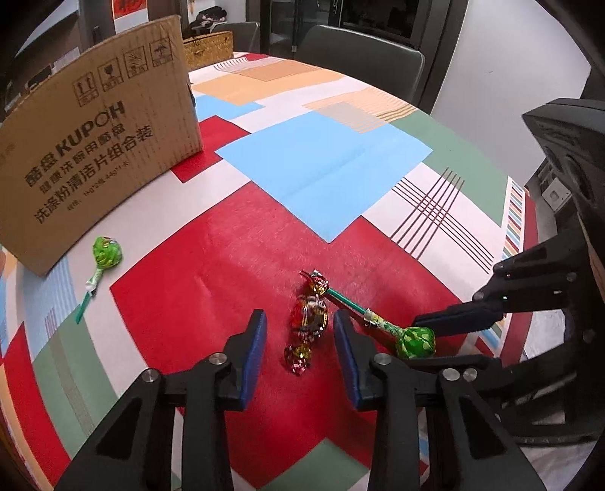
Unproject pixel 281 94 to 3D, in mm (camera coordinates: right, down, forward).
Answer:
(-28, -256, 300)

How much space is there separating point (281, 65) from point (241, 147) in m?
0.370

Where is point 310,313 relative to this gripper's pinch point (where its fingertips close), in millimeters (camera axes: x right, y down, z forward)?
(6, -5, -11)

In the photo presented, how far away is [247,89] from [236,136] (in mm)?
165

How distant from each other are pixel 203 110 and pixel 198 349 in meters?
0.314

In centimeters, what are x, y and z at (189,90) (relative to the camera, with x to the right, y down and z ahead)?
(-9.7, -14.6, 14.8)

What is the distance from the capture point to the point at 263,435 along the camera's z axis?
0.103 m

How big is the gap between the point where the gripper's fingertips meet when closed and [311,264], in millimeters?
41

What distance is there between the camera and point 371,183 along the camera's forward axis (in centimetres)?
20.3

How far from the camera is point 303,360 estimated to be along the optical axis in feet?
0.395

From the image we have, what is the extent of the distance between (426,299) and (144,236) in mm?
226

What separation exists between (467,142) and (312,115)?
28.1cm

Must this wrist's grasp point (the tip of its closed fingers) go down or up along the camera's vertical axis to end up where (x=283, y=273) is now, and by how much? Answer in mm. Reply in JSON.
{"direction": "up", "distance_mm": 24}

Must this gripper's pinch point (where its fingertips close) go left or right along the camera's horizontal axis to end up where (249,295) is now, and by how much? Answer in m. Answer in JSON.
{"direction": "left", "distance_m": 0.032}

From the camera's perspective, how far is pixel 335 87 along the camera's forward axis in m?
0.332

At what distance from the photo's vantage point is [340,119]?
26.5cm

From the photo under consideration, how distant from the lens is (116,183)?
6.15 inches

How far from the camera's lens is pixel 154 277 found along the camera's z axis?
145mm

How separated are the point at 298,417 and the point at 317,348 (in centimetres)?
4.5

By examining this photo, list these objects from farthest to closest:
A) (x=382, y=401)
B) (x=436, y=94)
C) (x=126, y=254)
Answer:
(x=436, y=94), (x=126, y=254), (x=382, y=401)

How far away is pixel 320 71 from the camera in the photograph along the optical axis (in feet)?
1.255

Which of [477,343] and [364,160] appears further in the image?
[364,160]

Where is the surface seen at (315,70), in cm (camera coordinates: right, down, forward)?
(3.4, -40.8, 38.5)

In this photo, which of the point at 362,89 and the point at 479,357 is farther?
the point at 362,89

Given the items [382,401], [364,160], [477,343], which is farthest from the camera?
[364,160]

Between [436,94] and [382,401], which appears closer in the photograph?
[382,401]

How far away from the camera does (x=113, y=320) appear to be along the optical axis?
0.125 m
